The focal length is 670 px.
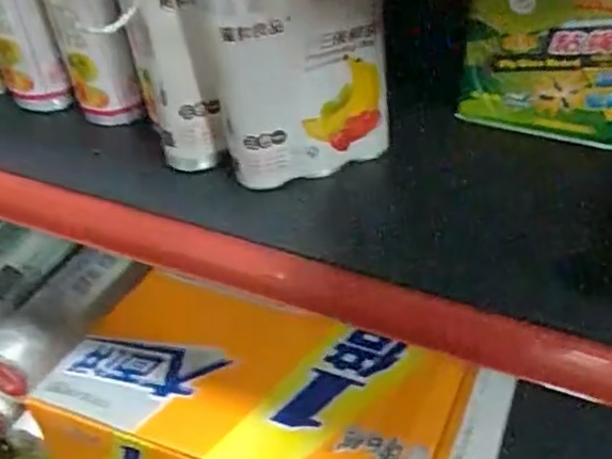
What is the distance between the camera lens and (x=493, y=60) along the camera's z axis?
1.987 feet

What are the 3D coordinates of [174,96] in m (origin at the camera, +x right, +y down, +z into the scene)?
(-0.104, -0.110, 0.565)

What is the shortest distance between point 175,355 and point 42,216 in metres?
0.228

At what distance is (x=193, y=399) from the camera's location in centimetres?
71.5

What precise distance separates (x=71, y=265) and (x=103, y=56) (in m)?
0.370

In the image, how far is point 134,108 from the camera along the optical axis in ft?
2.215

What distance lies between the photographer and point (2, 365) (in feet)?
2.718

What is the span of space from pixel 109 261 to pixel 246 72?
0.467 meters

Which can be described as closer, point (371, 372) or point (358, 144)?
point (358, 144)

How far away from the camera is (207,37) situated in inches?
19.95

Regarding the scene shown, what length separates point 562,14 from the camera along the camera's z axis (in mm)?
547

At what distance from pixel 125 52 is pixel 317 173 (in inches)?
8.02

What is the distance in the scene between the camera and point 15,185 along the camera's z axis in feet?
1.986

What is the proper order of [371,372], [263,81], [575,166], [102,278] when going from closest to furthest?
[263,81], [575,166], [371,372], [102,278]

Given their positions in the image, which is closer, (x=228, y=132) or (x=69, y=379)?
(x=228, y=132)

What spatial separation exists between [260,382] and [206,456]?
96mm

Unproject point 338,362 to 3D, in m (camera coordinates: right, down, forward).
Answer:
(0.038, 0.142, 0.736)

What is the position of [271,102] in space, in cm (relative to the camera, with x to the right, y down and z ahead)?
(-2.6, -10.2, 53.9)

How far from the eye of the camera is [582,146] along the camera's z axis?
0.585 metres

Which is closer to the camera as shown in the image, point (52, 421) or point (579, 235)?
point (579, 235)

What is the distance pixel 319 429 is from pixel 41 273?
1.485 ft

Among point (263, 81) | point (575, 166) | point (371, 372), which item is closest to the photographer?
point (263, 81)

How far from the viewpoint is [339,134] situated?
1.837ft
